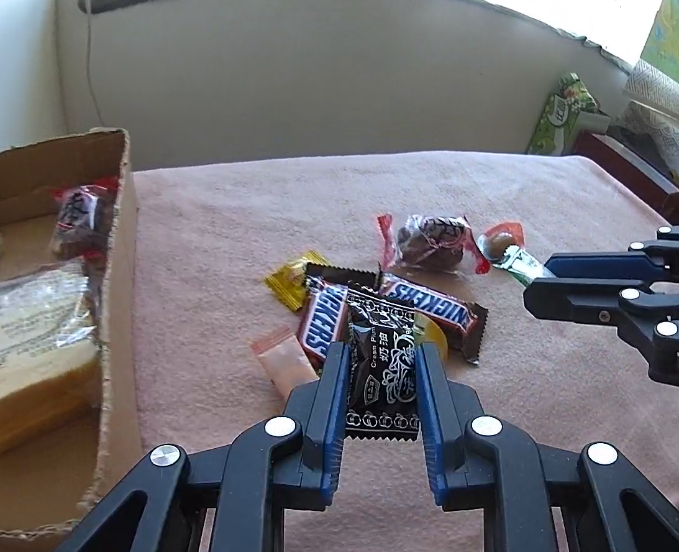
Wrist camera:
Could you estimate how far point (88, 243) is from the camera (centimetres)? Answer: roughly 20.4 centimetres
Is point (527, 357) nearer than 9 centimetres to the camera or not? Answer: nope
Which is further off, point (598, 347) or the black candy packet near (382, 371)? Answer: point (598, 347)
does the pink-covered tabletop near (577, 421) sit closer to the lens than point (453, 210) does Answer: yep
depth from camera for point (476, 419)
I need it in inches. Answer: roughly 3.1 inches
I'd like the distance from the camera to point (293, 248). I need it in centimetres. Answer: roughly 25.9 centimetres
